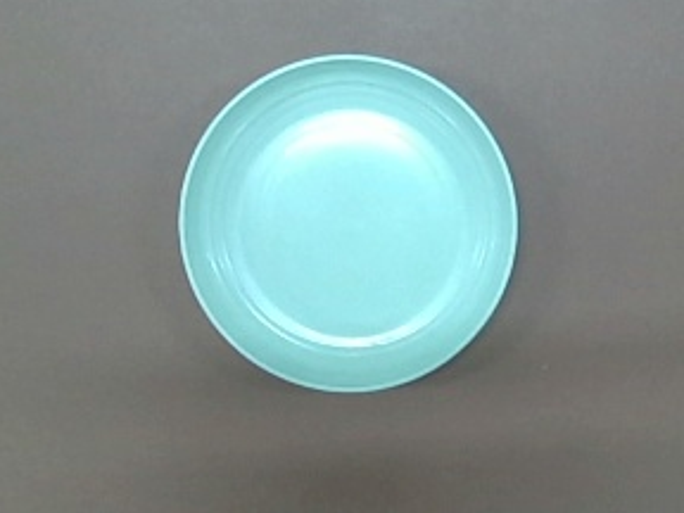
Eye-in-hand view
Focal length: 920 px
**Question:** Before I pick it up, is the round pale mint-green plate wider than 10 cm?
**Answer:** Yes

